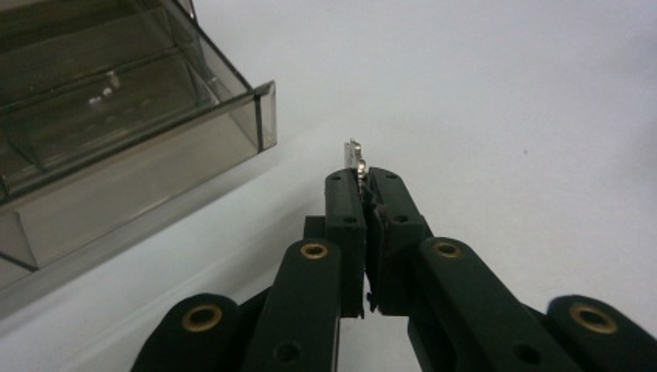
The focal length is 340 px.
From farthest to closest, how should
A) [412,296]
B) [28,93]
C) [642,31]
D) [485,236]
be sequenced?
[642,31] > [485,236] > [28,93] > [412,296]

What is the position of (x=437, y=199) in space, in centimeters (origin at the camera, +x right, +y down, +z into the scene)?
(5.1, 0.6, 15.7)

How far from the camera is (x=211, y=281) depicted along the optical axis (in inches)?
5.08

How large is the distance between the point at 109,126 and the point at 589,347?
179 millimetres

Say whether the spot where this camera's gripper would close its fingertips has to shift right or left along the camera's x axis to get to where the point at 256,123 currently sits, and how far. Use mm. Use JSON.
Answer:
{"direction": "left", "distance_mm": 32}

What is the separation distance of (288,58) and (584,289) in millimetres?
189

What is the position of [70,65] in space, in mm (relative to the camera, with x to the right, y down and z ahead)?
(-94, -44, 121)

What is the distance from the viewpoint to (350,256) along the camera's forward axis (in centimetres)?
7.6

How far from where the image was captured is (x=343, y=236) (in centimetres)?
7.6

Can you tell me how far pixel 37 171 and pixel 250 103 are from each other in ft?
0.374

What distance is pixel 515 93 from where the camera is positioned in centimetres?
20.2

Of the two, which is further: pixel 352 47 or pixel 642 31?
pixel 642 31

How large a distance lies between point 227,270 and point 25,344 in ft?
0.224

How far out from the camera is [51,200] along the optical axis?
78 mm

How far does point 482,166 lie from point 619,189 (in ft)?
0.231

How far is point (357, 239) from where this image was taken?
0.076m

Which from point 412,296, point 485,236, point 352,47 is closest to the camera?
point 412,296

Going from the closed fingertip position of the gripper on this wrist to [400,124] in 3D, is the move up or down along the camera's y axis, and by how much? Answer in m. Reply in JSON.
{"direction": "up", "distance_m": 0.041}

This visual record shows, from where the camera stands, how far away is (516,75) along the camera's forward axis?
0.695 feet

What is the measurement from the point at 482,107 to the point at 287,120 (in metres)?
0.112

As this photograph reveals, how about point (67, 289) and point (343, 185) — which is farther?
point (67, 289)

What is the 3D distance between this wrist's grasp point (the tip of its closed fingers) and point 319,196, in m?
0.042

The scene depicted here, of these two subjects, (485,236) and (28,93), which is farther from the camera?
(485,236)

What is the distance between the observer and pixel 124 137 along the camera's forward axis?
0.506 ft

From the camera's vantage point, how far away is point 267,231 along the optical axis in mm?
142

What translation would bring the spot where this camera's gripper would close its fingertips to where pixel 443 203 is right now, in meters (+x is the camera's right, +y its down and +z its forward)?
(0.044, 0.001, 0.043)

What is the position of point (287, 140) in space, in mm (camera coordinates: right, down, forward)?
(-21, -23, 169)
